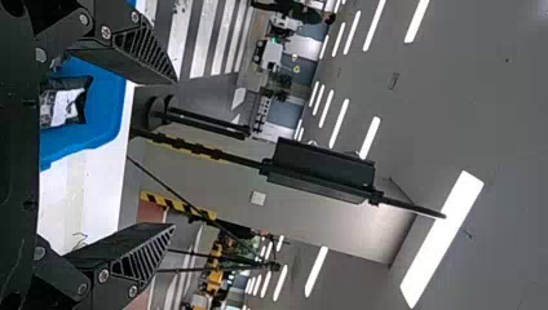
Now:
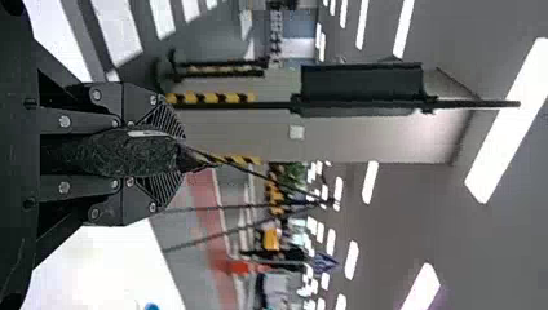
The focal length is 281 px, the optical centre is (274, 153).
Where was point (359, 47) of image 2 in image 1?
[330, 146]
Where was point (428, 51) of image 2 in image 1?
[385, 162]
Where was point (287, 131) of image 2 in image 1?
[250, 195]
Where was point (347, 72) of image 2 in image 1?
[315, 153]
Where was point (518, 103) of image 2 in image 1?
[444, 216]
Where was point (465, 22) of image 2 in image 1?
[415, 147]
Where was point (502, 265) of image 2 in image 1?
out of view
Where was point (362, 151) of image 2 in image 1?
[315, 234]
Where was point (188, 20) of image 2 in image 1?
[191, 77]
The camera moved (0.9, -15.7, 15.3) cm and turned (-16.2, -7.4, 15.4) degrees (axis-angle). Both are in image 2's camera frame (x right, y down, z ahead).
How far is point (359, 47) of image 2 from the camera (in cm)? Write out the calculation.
Same point in image 1: (330, 146)
Lens distortion: small
Corrected for the turn = (330, 146) rotated by (16.2, 7.4, -15.4) degrees = (358, 41)
Parallax in y = 41 - 47 = -6 px, too small to triangulate
Estimated depth ~ 584.5 cm
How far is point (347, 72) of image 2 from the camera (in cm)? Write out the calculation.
Same point in image 1: (315, 153)
Lens distortion: small
Corrected for the turn = (315, 153) rotated by (16.2, 7.4, -15.4) degrees = (343, 54)
Parallax in y = 54 - 72 = -18 px
Pixels from centre = 54 - 153 = -99 px
Depth = (focal length * move down - pixels from centre * move ahead) / parallax = (281 * (-15.7) - (-99) * 15.3) / (-18) = (-4411.7 - (-1514.7)) / (-18) = -2897 / (-18) = 160.9 cm
